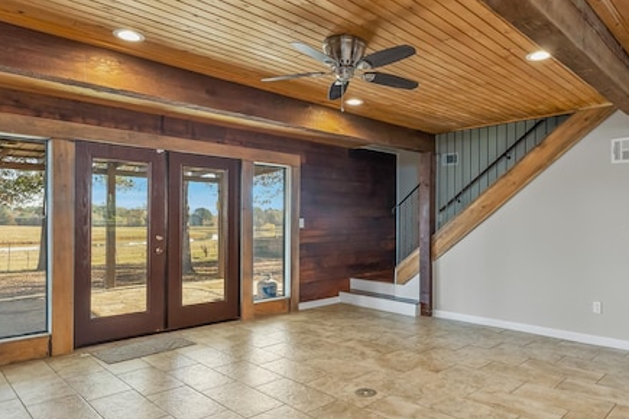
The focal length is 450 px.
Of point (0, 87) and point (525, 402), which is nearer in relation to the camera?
point (525, 402)

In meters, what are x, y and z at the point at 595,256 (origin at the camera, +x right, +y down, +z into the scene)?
(3.13, 0.53, 4.77)

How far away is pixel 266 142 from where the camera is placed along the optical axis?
21.2 ft

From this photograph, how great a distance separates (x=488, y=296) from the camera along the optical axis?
566cm

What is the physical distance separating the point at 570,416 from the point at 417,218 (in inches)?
201

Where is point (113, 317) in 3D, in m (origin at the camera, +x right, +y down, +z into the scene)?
(-2.25, 1.23, 5.17)

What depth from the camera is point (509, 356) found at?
4.35 metres

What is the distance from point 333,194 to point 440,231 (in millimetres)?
1937

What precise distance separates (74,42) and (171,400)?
2.69 metres

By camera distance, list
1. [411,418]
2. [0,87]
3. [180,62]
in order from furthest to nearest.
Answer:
[0,87] → [180,62] → [411,418]

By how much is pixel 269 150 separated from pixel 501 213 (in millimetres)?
3255

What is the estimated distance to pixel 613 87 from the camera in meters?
3.13

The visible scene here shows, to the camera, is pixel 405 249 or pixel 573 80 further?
pixel 405 249

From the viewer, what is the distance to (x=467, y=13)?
2.72 meters

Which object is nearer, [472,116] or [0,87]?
[0,87]

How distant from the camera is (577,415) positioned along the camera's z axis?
2.99 m

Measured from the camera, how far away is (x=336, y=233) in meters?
7.34

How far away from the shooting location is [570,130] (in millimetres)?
4939

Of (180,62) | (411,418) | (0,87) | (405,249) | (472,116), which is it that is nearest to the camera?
(411,418)

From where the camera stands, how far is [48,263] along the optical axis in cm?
476

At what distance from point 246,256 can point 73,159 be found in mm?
2377

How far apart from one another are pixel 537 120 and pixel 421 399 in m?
3.96

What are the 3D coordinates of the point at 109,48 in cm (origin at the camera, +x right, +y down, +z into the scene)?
(-148, -117, 343)
